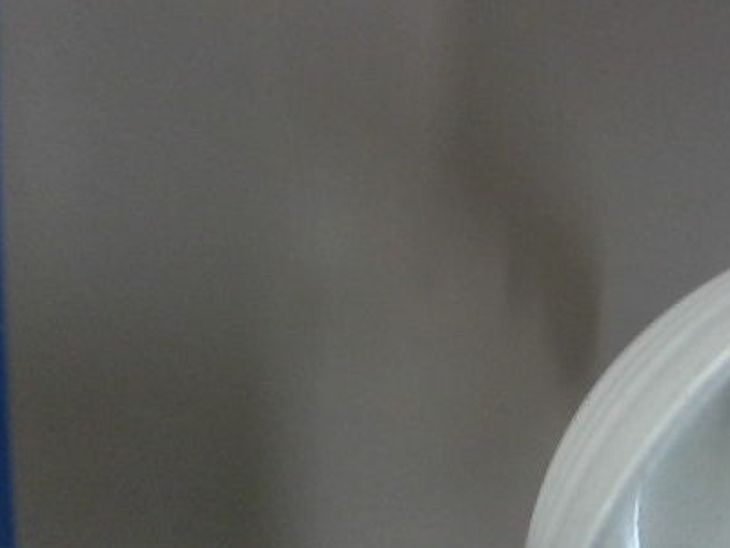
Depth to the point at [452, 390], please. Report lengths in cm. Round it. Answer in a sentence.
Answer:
The photo places the point at [452, 390] at a depth of 22 cm.
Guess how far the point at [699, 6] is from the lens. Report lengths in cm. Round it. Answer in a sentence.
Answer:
The point at [699, 6] has a depth from the camera of 21 cm.
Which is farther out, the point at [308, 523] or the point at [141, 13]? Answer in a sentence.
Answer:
When the point at [308, 523] and the point at [141, 13] are compared by camera distance, the farther is the point at [308, 523].
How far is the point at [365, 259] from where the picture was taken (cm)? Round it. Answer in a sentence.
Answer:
Judging by eye, the point at [365, 259] is 21 cm from the camera.
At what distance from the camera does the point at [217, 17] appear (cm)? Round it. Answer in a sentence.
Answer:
The photo places the point at [217, 17] at a depth of 20 cm.
